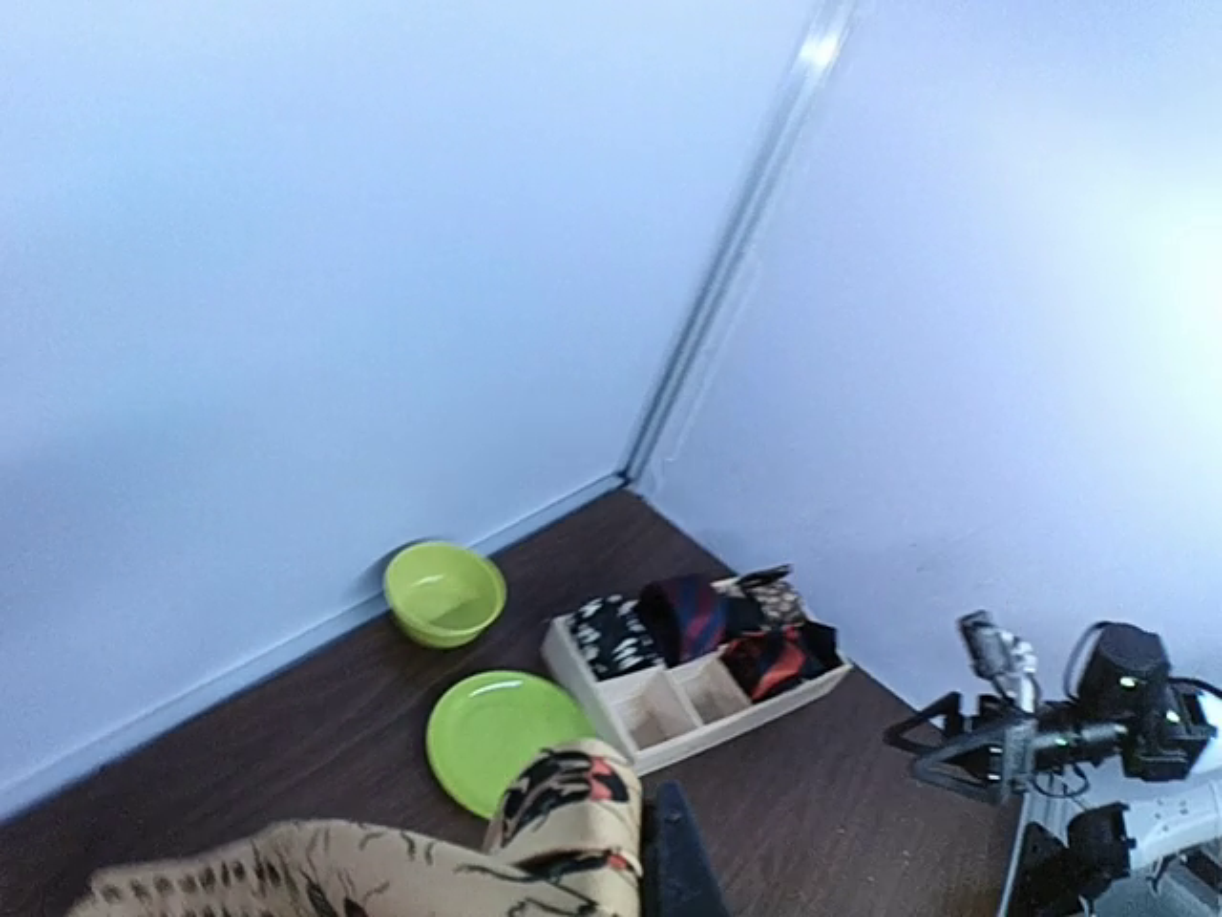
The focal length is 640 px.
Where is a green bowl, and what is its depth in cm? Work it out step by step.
Location: (443, 591)
Edge pixels: (386, 595), (505, 595)
Size in pixels = 505 − 386 = 119 px
Real size ≈ 11.4 cm
Distance from the camera = focal length × real size ÷ size in pixels = 640 × 11.4 ÷ 119 = 61.3 cm
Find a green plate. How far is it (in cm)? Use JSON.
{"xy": [493, 721], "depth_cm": 53.7}
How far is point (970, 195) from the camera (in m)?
0.59
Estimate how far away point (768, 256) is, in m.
0.76
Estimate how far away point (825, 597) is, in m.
0.85
